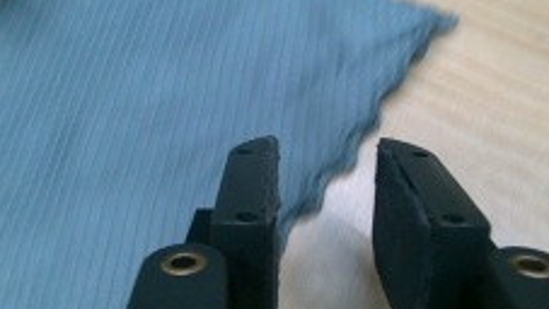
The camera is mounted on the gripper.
**Which is the far one, the spot at [518, 293] or the spot at [37, 213]?
A) the spot at [37, 213]
B) the spot at [518, 293]**
A

**How much distance separates the camera from the spot at [426, 80]?
A) 3.6 inches
B) 5.5 inches**
B

**How far do you reckon the spot at [228, 83] is from the spot at [119, 252]?
A) 0.2 inches
B) 1.0 inches
C) 0.5 inches
D) 2.1 inches**
D

